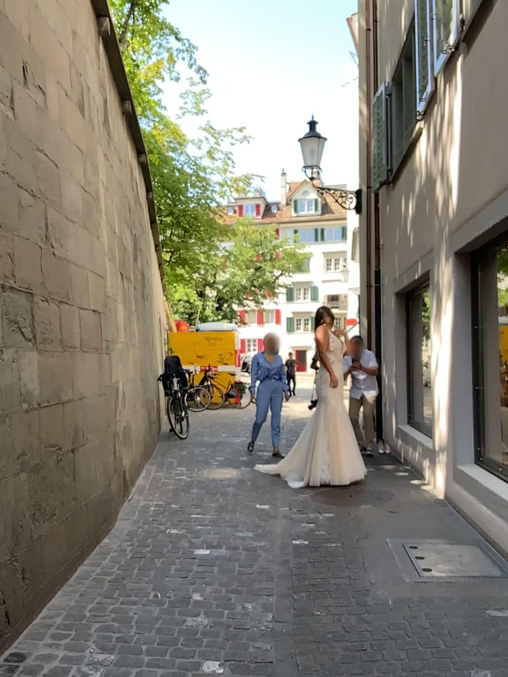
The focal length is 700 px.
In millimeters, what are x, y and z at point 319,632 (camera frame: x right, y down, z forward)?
(302, 1357, 3217)

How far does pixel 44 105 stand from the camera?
4262 millimetres

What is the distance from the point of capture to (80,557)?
427 centimetres

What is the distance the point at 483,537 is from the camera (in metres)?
4.64

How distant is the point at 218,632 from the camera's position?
324cm

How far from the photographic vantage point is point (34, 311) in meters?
3.74

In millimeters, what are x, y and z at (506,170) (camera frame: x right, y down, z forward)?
(1463, -973, 4140)

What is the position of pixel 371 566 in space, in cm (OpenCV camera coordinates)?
(69, 135, 412)

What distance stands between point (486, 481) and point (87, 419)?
268cm

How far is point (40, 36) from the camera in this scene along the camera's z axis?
430cm

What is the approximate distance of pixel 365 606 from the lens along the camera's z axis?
352 cm

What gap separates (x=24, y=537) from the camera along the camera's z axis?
10.9ft

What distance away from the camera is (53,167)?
4366mm

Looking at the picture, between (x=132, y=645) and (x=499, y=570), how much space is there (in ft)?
7.11

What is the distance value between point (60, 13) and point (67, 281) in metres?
2.02
